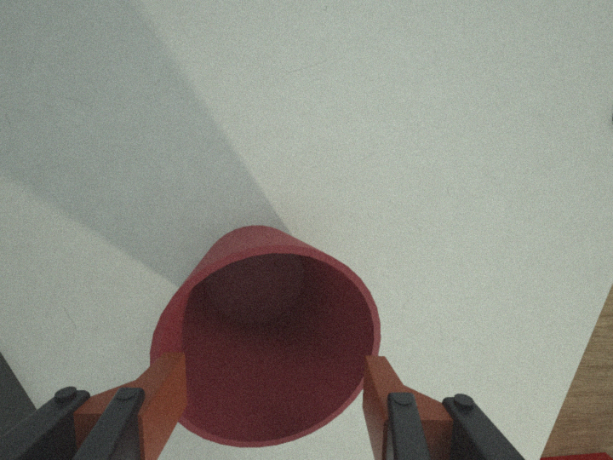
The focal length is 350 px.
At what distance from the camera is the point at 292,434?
146mm

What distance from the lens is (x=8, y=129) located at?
15.7cm

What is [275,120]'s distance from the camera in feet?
0.598

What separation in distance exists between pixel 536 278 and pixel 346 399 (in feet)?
0.619

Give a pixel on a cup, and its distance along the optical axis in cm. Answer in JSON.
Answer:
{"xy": [268, 338], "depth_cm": 19.5}

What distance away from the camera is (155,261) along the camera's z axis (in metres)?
0.188

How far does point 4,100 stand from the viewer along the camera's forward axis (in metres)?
0.154

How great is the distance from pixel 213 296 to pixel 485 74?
0.202 meters

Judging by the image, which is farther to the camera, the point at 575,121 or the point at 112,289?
the point at 575,121

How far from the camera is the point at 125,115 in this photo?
0.166 m

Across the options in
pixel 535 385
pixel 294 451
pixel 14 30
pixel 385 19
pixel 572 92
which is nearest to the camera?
pixel 14 30

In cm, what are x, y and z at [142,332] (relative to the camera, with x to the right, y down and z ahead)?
(-9.3, 5.8, 19.7)

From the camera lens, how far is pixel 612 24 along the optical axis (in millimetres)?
212

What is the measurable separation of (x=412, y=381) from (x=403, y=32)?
22.7cm

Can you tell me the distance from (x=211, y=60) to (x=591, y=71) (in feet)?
0.754

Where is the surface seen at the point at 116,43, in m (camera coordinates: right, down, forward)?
(-0.086, -0.084, 0.157)

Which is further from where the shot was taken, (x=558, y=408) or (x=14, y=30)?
(x=558, y=408)

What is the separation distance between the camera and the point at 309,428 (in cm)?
14.7
